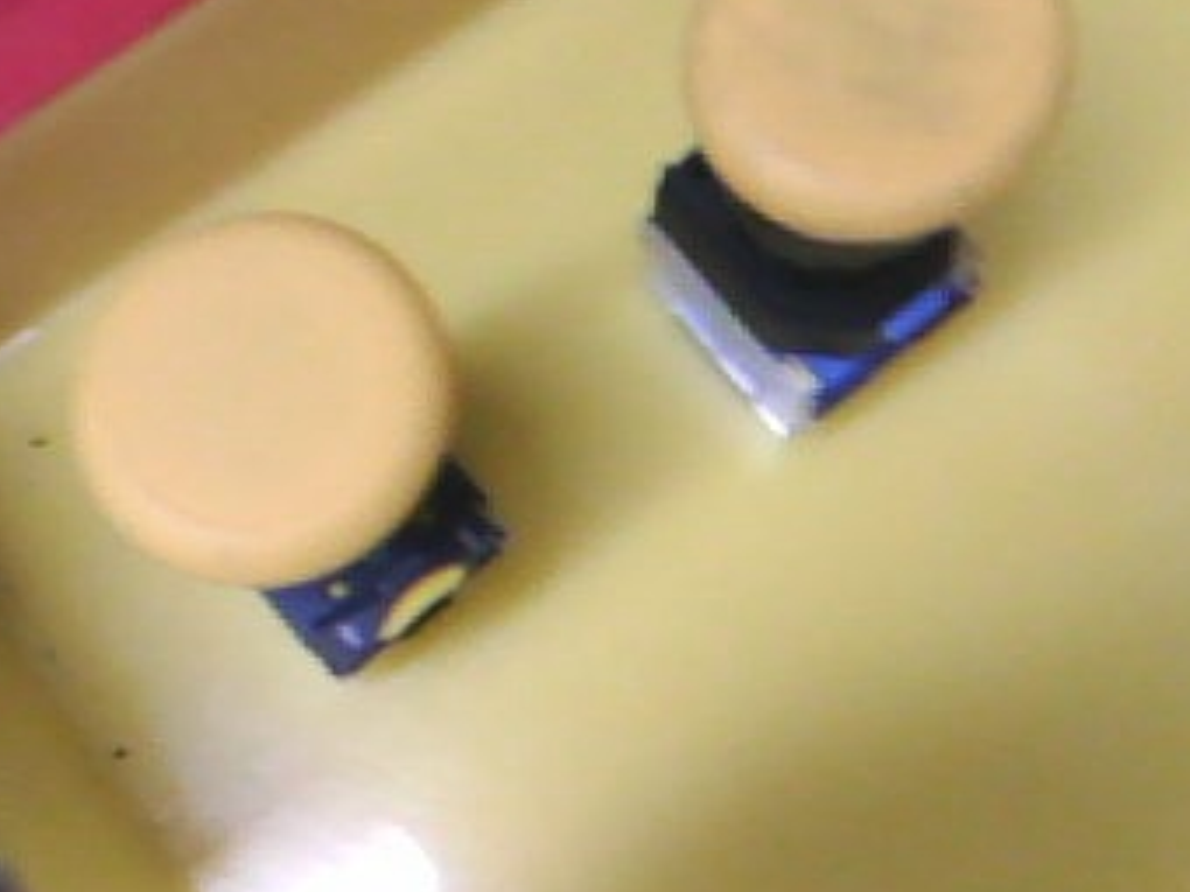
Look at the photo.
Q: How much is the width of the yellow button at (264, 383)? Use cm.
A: 3.8 cm
